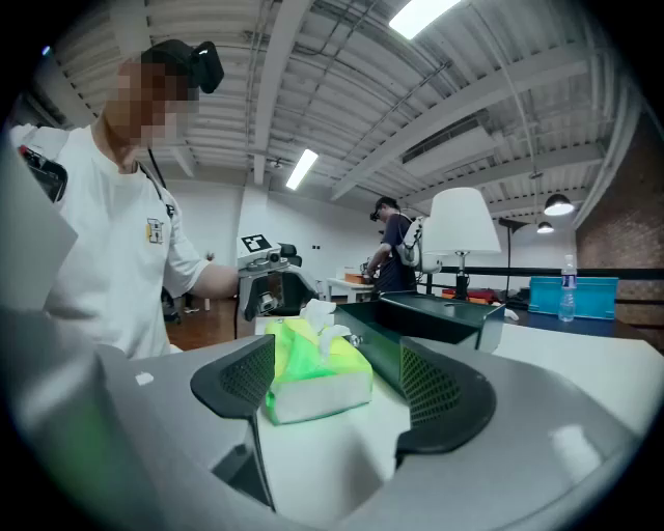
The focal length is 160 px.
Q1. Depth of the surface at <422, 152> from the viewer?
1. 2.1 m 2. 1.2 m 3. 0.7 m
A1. 1. 2.1 m

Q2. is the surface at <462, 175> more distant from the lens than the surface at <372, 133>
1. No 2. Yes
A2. 2. Yes

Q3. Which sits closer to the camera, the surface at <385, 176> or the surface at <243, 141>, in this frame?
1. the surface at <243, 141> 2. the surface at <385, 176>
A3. 1. the surface at <243, 141>

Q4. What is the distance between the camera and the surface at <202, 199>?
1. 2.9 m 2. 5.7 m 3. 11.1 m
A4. 1. 2.9 m

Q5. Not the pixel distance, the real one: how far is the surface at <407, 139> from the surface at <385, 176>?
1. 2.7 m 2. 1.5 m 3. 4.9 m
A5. 2. 1.5 m

